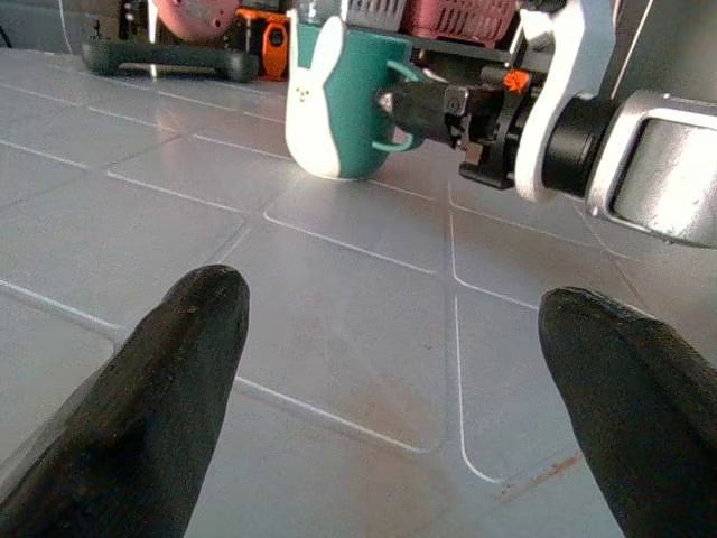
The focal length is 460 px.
Q1. Where along the depth axis is point (428, 22), counting from the camera? A rough figure will do.
A1. 857 millimeters

Q2. Where along the depth axis is the mug at (335, 105), counting from the camera? A rough figure will do.
A2. 288 millimeters

Q3. Where along the depth axis is point (161, 420), counting from the camera? A rough figure will do.
A3. 62 millimeters

Q4. Where along the depth axis is point (290, 238), counting from the camera? A rough figure will do.
A4. 240 millimeters

